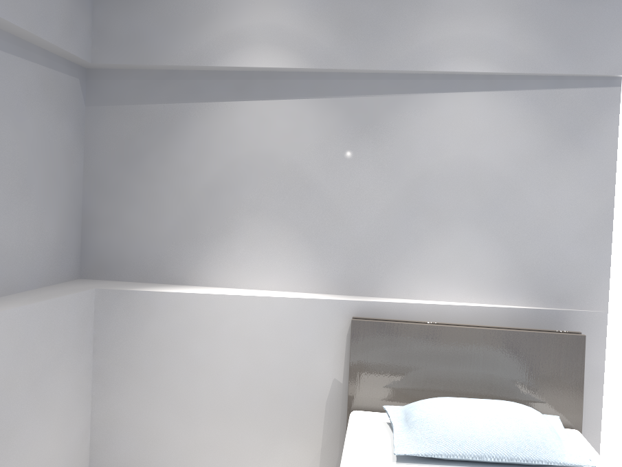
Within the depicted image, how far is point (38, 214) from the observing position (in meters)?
2.80

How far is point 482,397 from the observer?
8.99 feet

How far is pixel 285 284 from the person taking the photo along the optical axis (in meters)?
3.07

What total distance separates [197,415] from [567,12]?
2563mm

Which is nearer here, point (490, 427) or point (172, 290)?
point (490, 427)

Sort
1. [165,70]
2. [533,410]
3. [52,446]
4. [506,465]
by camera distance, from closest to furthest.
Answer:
1. [506,465]
2. [533,410]
3. [52,446]
4. [165,70]

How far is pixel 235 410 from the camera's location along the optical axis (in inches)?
115

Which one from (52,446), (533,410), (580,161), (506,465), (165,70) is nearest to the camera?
(506,465)

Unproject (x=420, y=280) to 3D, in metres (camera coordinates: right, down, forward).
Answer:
(0.54, 0.23, 2.98)

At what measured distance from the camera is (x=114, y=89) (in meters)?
3.14

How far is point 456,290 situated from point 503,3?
4.51 feet

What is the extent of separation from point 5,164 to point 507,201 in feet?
7.39

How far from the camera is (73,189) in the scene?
310 centimetres

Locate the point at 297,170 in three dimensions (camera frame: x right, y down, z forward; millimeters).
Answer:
(-65, -316, 3038)

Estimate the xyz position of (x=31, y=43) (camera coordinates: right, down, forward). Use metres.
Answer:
(-1.23, -0.84, 2.67)

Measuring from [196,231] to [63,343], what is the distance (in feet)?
2.71

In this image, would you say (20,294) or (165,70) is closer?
(20,294)

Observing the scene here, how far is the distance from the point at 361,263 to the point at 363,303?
221 mm

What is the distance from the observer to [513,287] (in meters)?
2.93

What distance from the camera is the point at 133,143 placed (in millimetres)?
3139

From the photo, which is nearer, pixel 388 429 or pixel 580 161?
pixel 388 429

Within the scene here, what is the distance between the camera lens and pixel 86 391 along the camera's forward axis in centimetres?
289

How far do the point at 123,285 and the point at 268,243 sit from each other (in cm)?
75
